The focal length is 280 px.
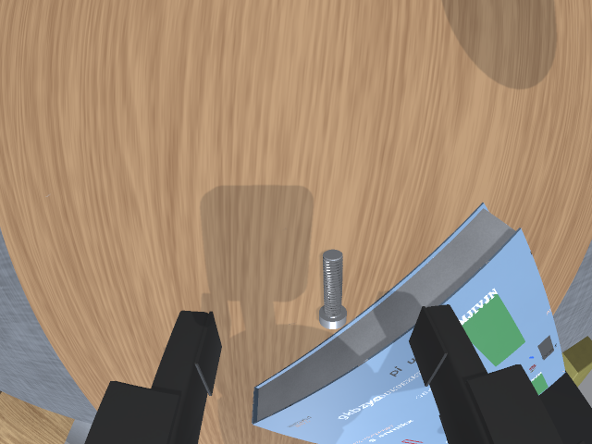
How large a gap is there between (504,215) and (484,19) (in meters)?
0.089

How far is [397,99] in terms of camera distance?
90mm

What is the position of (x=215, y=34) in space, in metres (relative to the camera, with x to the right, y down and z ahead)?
(-0.027, -0.063, 0.078)

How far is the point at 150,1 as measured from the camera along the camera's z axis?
70 mm

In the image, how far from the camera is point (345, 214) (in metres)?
0.108

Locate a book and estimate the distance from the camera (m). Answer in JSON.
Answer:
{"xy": [377, 357], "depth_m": 0.106}

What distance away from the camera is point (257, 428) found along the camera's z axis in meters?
0.182

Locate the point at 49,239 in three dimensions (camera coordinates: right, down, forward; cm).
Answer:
(-12.7, 0.9, 10.7)

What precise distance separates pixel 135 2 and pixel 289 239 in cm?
11.1

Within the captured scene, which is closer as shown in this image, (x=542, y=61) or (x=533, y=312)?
(x=542, y=61)

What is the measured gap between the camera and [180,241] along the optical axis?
110mm

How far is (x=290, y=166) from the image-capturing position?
99 millimetres

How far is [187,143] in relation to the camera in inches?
3.70

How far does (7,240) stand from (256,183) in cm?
15.9

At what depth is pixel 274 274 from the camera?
0.118 meters

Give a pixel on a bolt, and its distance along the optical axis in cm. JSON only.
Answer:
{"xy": [332, 291], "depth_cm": 11.1}

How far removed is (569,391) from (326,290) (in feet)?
2.423

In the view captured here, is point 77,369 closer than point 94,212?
No

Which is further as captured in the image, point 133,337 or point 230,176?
point 133,337
